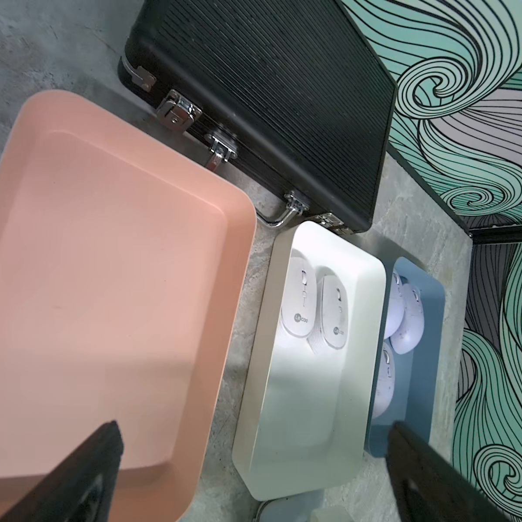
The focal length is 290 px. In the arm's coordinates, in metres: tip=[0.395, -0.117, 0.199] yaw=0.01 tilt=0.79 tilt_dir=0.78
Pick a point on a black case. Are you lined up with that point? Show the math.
Black case: at (282, 73)
Spot straight below the gripper: (122, 340)
Error right in the image ≈ 0.120 m
Error up in the image ≈ 0.228 m
Image right, in the arm's axes = (cos(yaw), sin(yaw)) = (cos(0.01), sin(0.01)) = (1.000, 0.010)
Image up, in the arm's axes = (-sin(yaw), cos(yaw)) = (-0.010, 1.000)
Move = error right * image right + error up * image up = 0.120 * (1.000, 0.010) + 0.228 * (-0.010, 1.000) = (0.118, 0.229) m
Target = tip + move = (0.395, -0.117) + (0.118, 0.229) = (0.513, 0.112) m
Length of the move = sqrt(0.118^2 + 0.229^2) = 0.258 m
Lined up (within 0.02 m)? 0.258 >= 0.02, so no
